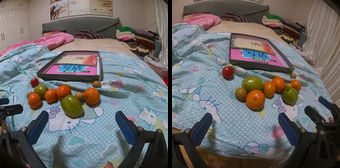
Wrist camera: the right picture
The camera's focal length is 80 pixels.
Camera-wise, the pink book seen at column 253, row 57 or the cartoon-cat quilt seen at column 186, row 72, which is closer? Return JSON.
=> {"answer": "cartoon-cat quilt"}
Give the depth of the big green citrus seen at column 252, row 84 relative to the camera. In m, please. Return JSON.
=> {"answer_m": 0.170}
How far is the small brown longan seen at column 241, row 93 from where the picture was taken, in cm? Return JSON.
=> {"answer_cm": 15.7}
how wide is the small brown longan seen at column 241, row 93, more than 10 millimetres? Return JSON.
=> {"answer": true}
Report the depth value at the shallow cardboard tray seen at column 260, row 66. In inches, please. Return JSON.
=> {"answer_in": 8.3}
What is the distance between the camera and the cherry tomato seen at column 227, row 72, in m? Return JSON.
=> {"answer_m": 0.179}
